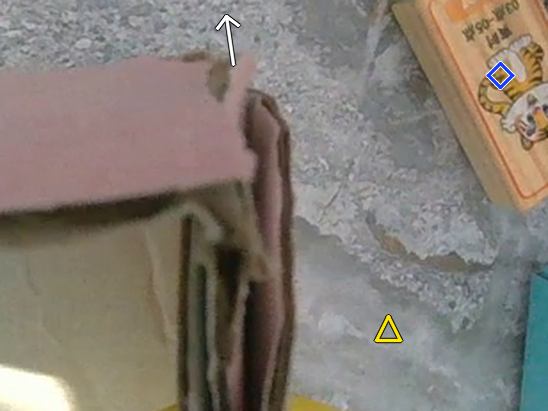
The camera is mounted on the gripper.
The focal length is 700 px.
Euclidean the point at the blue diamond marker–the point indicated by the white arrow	6.7 centimeters.
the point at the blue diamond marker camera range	16.7 centimeters.
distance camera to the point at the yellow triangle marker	18.6 centimeters.
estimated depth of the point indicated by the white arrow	16.0 centimeters.
